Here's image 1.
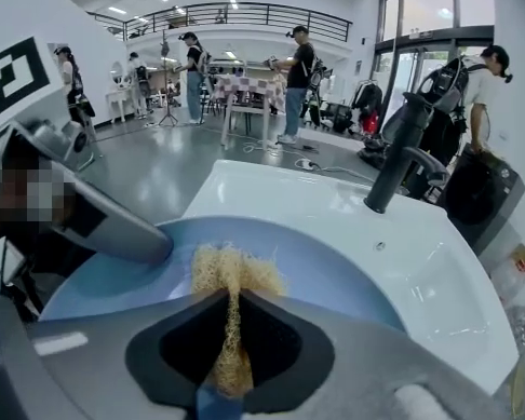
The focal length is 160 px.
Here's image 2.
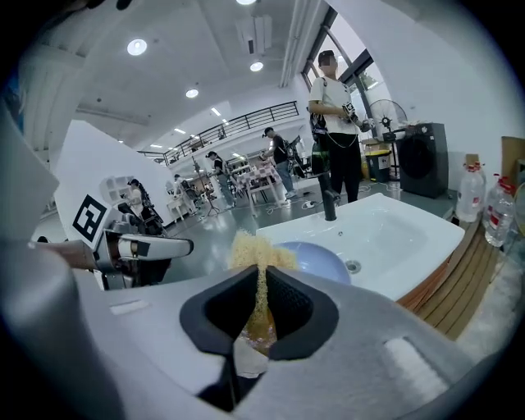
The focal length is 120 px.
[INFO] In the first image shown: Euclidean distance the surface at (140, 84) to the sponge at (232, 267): 15 ft
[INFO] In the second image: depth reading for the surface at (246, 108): 15 ft
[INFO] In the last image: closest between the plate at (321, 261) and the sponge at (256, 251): the sponge
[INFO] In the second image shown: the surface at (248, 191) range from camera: 7 ft
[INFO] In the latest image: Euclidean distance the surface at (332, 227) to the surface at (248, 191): 6 ft
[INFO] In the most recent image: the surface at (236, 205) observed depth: 11 ft
